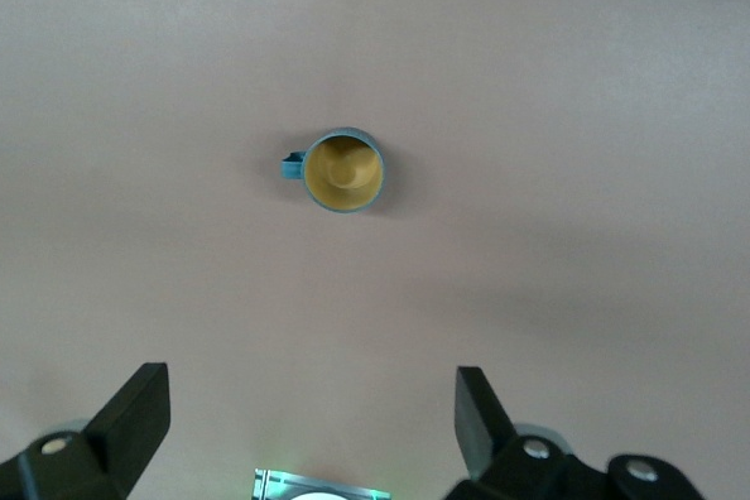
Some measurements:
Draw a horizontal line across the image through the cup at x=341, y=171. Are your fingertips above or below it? In the image, the fingertips are below the cup at x=341, y=171.
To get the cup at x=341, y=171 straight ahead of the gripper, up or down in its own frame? Go up.
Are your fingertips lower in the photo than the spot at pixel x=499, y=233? Yes.
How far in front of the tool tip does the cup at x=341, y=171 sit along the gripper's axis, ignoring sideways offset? Still 42.3 centimeters.
